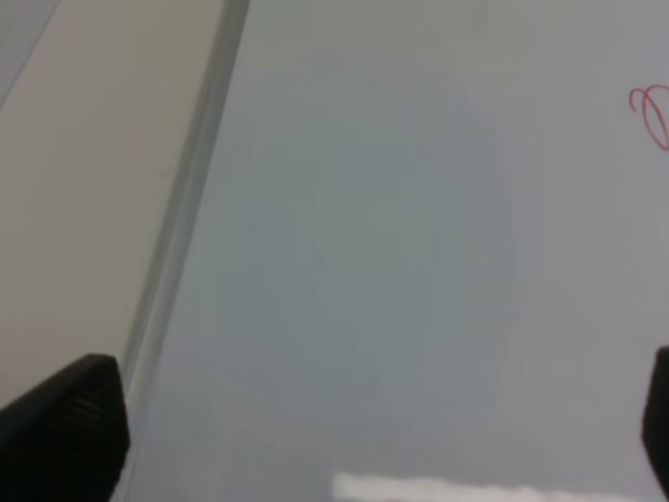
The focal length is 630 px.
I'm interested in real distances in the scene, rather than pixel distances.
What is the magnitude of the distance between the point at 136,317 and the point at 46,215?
11.0 centimetres

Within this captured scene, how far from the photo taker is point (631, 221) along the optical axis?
0.427 m

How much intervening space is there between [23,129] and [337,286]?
0.912 feet

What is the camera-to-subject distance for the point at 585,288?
15.89 inches

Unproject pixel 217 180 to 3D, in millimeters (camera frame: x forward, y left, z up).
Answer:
(455, 83, 48)

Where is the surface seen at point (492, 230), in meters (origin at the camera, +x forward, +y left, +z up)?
(0.430, -0.108, 0.011)

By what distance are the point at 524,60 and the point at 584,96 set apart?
0.055 metres

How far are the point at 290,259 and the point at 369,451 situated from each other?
133mm

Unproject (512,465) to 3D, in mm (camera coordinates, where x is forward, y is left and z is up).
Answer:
(350, -98, -119)

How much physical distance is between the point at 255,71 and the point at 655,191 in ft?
1.003

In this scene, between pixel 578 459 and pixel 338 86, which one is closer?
pixel 578 459

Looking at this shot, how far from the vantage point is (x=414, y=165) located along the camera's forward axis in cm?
45.4

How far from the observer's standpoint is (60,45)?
0.533 metres

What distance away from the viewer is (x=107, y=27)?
54.3 centimetres

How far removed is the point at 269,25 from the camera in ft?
1.733

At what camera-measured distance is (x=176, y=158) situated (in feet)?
1.547

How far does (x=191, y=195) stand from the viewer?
1.488ft

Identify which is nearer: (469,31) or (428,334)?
(428,334)

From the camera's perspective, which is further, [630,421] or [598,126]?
[598,126]

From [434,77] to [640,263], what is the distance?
20.1cm

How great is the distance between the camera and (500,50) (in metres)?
0.504
